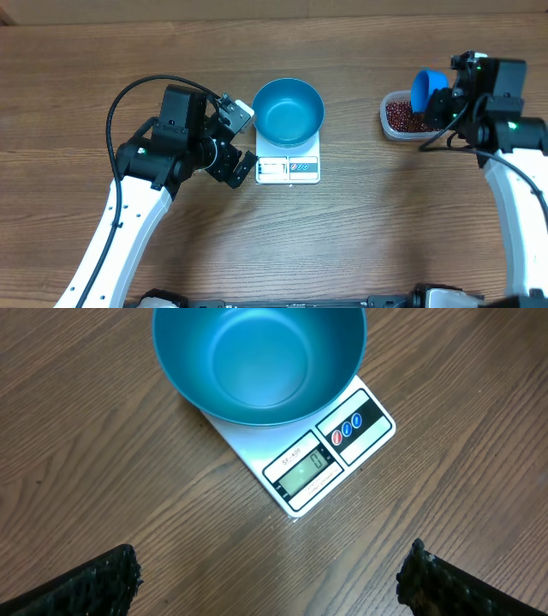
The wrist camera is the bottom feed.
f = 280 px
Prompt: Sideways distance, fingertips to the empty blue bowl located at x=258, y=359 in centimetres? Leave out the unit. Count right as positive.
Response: -1.7

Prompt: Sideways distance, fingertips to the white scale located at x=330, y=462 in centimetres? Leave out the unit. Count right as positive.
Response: 5.7

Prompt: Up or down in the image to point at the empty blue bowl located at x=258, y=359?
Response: up

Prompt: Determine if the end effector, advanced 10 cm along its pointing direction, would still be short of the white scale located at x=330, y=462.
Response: Yes

